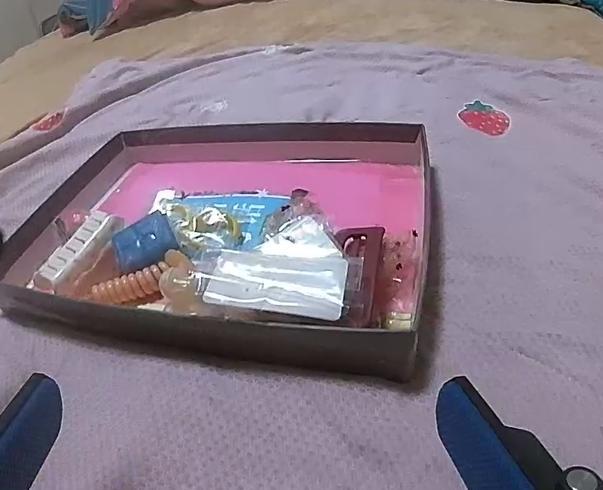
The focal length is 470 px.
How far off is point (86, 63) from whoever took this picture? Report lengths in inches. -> 38.3
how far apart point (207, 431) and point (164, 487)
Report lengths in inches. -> 1.5
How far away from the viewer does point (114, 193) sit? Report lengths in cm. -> 42.3
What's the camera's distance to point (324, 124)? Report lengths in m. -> 0.402
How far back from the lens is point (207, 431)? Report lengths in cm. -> 22.0
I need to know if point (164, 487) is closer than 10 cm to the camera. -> No
